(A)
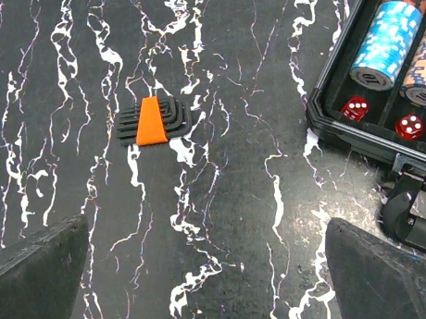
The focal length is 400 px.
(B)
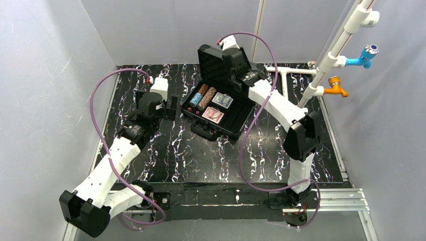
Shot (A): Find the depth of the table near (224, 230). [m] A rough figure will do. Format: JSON {"result_m": 0.37}
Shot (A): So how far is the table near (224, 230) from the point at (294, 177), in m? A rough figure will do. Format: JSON {"result_m": 0.08}
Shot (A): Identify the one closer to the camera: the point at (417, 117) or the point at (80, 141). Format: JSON {"result": "point at (417, 117)"}
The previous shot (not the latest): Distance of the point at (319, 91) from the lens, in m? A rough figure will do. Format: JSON {"result_m": 0.34}
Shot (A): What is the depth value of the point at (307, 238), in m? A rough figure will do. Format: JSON {"result_m": 0.36}
